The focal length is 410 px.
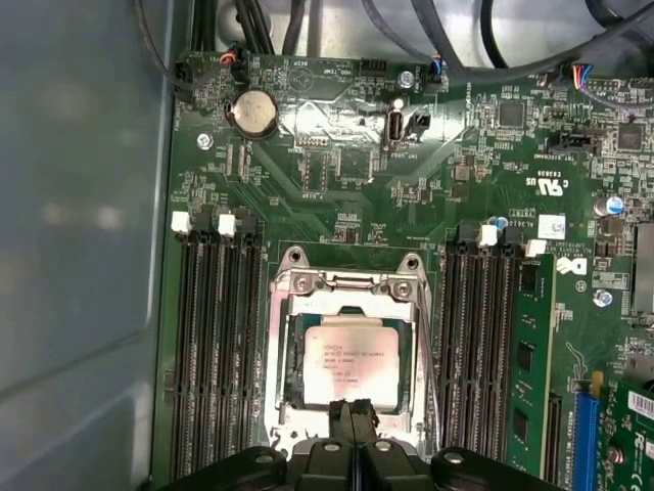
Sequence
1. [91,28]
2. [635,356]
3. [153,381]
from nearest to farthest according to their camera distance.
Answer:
[91,28] → [635,356] → [153,381]

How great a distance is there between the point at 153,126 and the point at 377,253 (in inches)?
4.61

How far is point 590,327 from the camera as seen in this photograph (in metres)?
0.193

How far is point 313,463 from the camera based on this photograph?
0.318 ft

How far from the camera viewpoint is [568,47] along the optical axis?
0.208 meters

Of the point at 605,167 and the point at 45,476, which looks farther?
the point at 605,167

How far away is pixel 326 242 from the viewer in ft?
0.634

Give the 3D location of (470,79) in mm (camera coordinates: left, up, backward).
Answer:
(-65, 76, -181)

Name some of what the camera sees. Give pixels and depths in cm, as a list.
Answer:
- small square silver-topped cpu [353, 369]: 18.5 cm

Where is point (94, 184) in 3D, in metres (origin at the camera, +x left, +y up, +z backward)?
(0.078, 0.022, -0.137)

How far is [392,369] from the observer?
0.606 feet

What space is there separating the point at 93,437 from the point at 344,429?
0.310ft

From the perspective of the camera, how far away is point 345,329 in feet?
0.606

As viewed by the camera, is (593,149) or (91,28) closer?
(91,28)

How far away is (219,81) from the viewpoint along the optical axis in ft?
0.638

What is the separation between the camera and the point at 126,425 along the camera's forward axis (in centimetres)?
17.7

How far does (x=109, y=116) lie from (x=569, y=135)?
19.3 centimetres

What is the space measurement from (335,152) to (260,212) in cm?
4.6
